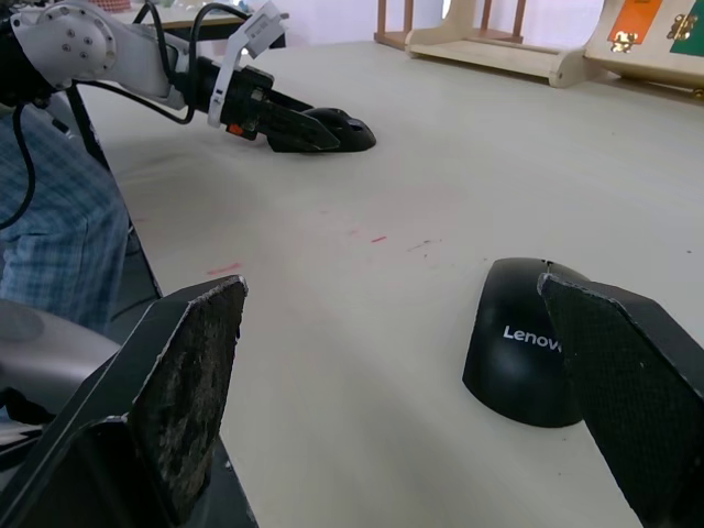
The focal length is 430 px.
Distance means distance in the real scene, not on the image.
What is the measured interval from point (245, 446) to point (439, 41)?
914 mm

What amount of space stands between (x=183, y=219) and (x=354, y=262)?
0.450 feet

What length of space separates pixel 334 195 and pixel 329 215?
0.104ft

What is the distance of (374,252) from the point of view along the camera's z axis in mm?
282

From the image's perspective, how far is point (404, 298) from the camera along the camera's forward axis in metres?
0.244

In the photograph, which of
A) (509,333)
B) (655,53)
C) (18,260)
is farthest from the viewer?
(18,260)

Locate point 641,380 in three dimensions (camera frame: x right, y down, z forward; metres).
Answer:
(0.045, 0.019, 0.067)

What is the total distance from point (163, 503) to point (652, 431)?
7.3cm

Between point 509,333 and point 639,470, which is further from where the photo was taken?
point 509,333

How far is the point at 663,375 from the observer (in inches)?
2.48

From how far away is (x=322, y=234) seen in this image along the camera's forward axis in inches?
11.78

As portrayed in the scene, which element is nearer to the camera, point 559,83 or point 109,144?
point 109,144

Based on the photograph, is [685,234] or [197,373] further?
[685,234]

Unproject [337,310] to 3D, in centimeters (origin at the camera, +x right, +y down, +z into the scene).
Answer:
(-0.9, 2.9, 23.5)

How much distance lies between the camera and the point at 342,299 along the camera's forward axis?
0.796 ft

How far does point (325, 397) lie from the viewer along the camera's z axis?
0.613 feet

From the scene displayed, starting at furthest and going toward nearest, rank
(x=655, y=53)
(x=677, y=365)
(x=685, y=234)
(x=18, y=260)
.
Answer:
(x=18, y=260) → (x=655, y=53) → (x=685, y=234) → (x=677, y=365)

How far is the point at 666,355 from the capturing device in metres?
0.063

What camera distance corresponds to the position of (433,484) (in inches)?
6.07

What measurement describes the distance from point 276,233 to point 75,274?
66.0 cm

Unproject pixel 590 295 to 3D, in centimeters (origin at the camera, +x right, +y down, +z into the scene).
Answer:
(4.5, 0.7, 8.3)

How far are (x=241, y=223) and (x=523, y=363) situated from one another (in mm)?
213

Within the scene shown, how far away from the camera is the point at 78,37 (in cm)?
33.7
